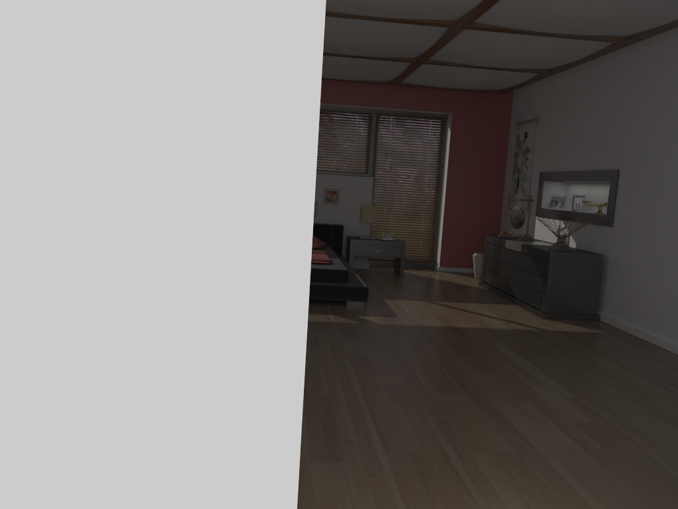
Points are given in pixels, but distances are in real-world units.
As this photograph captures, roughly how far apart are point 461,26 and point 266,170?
3.82 m

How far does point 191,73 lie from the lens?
1.24m

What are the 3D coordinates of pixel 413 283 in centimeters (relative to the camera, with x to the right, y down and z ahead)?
(87, 33, 682)

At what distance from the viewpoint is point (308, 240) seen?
1.31m

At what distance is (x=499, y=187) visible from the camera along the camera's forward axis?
7.89 metres

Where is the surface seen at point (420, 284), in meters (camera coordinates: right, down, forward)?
(0.94, 0.35, 6.76)

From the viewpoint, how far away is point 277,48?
49.3 inches

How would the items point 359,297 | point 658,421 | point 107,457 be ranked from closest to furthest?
1. point 107,457
2. point 658,421
3. point 359,297

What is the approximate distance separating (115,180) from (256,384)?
55cm

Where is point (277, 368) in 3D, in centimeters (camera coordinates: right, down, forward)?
(-14, 26, 134)

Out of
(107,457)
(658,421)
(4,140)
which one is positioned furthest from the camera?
(658,421)

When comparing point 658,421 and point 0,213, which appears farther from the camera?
point 658,421

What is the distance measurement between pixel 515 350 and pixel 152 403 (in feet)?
10.8

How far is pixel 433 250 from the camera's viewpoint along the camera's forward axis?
8.11 meters

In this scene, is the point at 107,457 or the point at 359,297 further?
the point at 359,297

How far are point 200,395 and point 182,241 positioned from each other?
35 centimetres

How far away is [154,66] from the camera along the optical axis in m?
1.23

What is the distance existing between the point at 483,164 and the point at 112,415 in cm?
713

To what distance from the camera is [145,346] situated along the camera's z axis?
1.31 metres

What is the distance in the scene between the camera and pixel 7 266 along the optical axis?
1256 millimetres

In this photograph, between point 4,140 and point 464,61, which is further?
point 464,61

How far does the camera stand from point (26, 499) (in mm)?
1323

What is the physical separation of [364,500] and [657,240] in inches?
145
